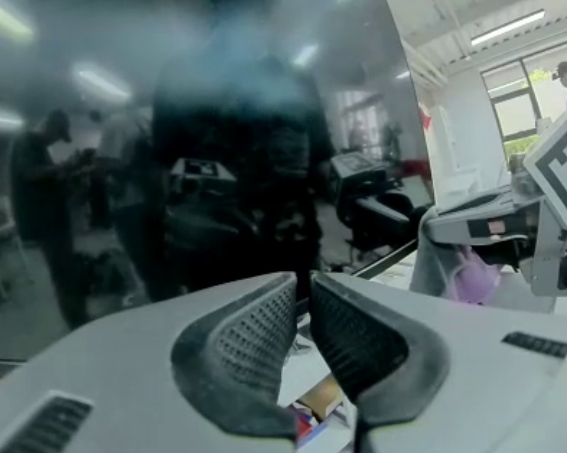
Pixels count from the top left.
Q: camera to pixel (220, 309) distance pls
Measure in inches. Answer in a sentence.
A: Seen from the camera, pixel (220, 309) lies at a depth of 3.2in.
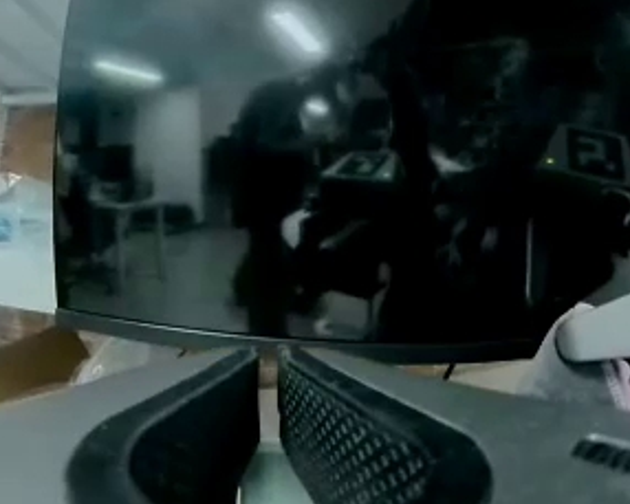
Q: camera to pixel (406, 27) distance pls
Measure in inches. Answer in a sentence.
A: Seen from the camera, pixel (406, 27) lies at a depth of 6.9in.
